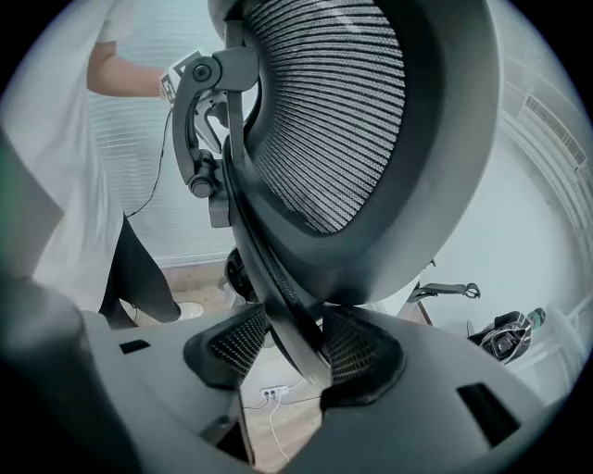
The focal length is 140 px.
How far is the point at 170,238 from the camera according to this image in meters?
0.810

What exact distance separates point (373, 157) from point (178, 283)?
128.4 cm

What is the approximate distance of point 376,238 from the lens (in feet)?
0.252

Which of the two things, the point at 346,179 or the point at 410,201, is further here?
the point at 346,179

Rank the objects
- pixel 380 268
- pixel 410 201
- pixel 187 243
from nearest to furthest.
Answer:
pixel 410 201, pixel 380 268, pixel 187 243

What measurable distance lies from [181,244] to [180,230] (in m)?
0.124

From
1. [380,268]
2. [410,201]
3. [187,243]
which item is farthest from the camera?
[187,243]

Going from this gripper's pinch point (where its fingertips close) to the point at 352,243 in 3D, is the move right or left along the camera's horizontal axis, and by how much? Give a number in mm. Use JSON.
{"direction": "right", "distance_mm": 43}

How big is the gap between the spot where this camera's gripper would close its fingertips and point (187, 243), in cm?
113.7

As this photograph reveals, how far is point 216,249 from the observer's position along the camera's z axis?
3.438 ft

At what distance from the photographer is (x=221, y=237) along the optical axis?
40.40 inches

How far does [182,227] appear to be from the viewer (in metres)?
0.830

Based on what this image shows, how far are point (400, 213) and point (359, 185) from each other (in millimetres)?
35

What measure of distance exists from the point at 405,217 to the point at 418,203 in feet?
0.035

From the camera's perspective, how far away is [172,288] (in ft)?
2.621

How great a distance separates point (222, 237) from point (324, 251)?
111.0 centimetres

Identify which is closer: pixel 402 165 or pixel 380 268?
pixel 402 165

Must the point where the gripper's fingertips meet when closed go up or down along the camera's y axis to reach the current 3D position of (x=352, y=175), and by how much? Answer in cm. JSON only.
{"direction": "up", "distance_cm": 9.6}

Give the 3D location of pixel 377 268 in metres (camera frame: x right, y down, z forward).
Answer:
(0.054, 0.022, 0.084)

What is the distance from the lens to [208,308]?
860 mm

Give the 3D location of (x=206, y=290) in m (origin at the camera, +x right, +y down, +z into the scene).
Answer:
(-0.695, 0.428, 0.921)

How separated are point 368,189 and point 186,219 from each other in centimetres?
110.4

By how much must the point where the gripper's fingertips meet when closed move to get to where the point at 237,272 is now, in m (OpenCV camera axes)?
(-0.169, 0.061, 0.284)

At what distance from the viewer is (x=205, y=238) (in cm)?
95.8

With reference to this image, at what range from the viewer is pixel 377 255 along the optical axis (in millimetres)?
80

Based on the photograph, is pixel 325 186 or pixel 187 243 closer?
pixel 325 186

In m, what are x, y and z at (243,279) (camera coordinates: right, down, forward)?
(-0.160, 0.133, 0.391)
